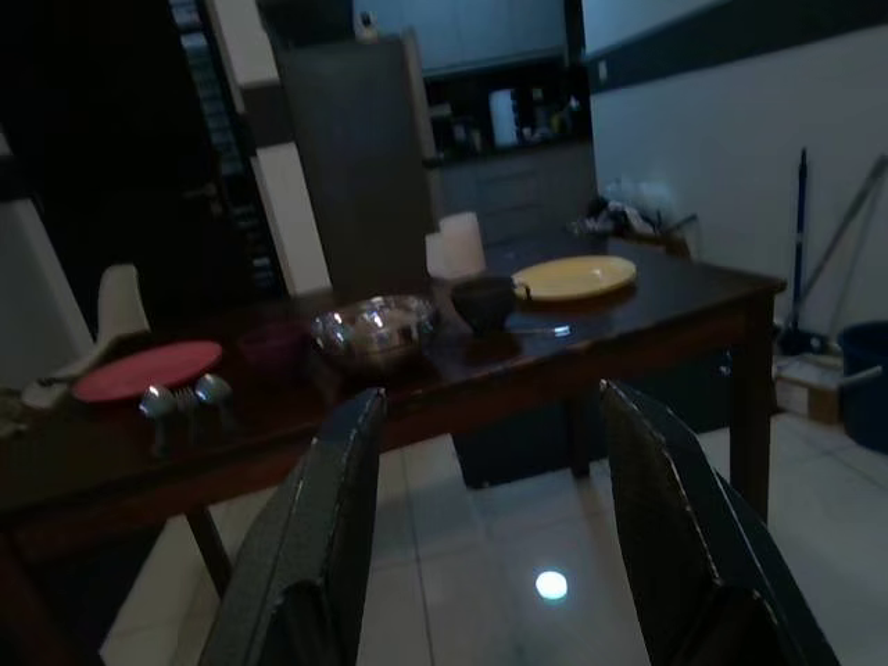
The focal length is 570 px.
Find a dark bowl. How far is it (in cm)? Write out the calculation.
Position in the image: (486, 299)
Endpoints: (458, 312), (516, 297)
Size in pixels = sqrt((516 - 458)^2 + (312 - 297)^2) = 60 px
Real size ≈ 8.0 cm
Distance from the camera = focal length * real size / size in pixels = 570 * 8.0 / 60 = 76.0 cm
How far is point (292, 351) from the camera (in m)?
0.736
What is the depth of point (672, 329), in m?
0.713
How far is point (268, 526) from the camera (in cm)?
7.4
